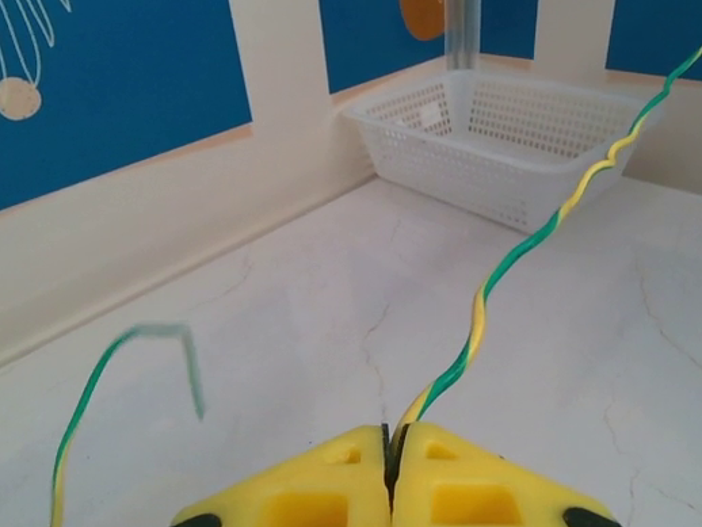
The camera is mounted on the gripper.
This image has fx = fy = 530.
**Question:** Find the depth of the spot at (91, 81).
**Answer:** 507mm

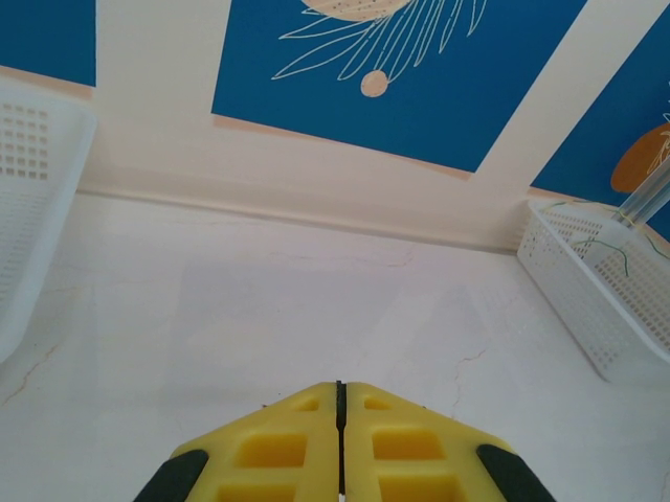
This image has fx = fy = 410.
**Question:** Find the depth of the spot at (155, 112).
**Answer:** 483mm

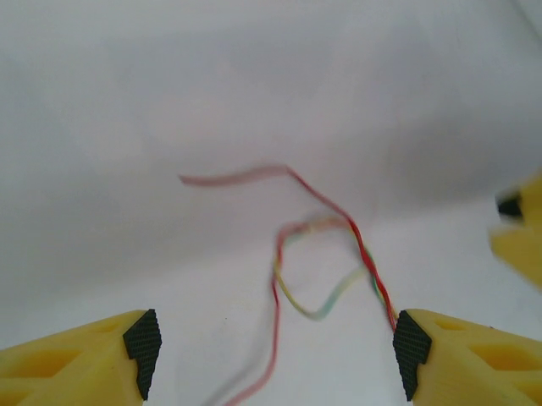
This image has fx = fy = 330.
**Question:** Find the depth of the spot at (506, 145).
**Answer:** 368mm

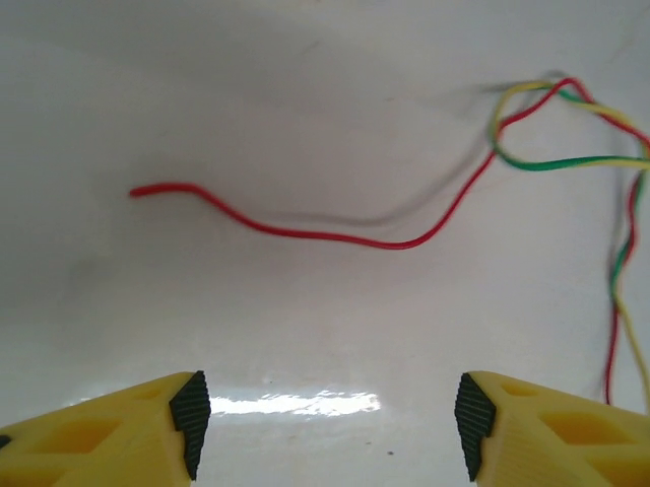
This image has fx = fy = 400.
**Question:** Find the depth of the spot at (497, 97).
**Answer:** 171mm

